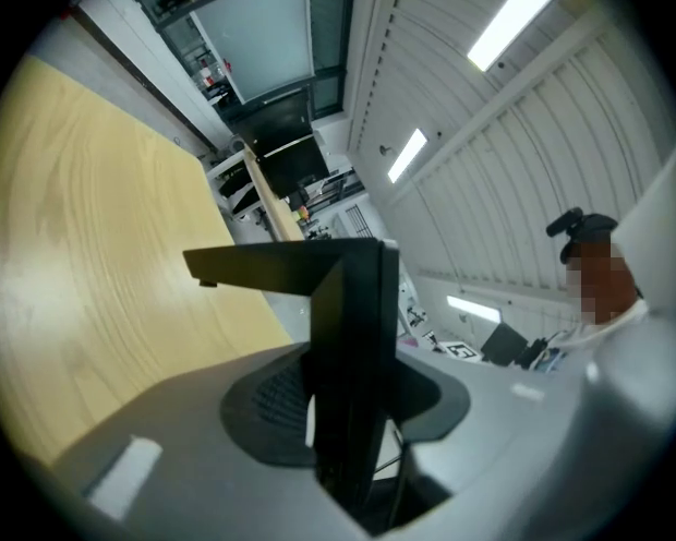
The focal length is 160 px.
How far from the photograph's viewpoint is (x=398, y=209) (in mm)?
3335

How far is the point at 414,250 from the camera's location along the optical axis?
139.67 inches

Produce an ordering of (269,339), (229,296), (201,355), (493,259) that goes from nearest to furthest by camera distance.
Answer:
1. (201,355)
2. (229,296)
3. (269,339)
4. (493,259)

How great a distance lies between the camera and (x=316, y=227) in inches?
188.98

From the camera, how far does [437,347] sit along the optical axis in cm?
27.5

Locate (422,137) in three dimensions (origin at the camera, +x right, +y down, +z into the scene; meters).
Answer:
(0.940, -1.471, 1.397)

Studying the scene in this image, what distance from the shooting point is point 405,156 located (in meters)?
1.836

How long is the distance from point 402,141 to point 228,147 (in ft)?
9.012

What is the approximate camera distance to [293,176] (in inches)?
43.37

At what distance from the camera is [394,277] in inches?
2.68

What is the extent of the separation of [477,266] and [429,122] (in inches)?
82.01

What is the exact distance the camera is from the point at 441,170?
178.1 cm

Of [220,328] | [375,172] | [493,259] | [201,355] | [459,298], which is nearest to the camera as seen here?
[201,355]

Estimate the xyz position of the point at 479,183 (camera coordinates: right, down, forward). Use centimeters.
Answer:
(159.3, -96.9, 137.0)

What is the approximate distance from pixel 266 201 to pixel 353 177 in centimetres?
401.0

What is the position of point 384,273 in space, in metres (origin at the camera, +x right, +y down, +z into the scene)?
(0.019, 0.001, 0.067)

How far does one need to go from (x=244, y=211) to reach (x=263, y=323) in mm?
1992

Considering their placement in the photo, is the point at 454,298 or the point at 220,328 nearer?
the point at 220,328

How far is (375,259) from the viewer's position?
0.067 meters

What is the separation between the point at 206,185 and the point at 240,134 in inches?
28.10

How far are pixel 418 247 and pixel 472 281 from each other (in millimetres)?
1456

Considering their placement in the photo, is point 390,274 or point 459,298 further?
point 459,298

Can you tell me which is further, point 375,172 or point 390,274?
point 375,172
